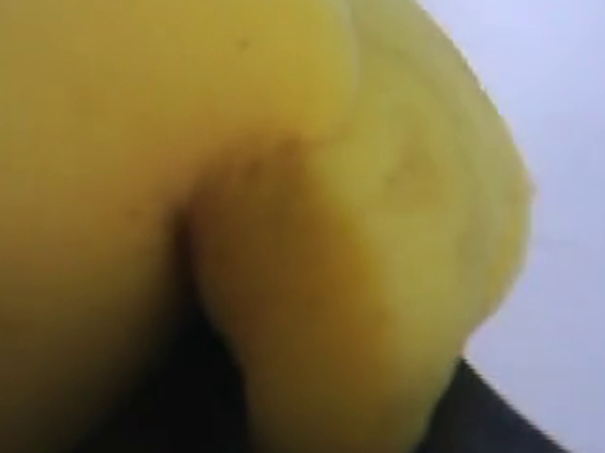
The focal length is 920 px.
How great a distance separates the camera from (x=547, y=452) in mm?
82

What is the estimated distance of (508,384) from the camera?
174 mm

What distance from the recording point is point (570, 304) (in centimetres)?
17.1

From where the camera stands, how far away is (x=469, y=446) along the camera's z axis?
0.271ft

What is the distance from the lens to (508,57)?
0.488 ft
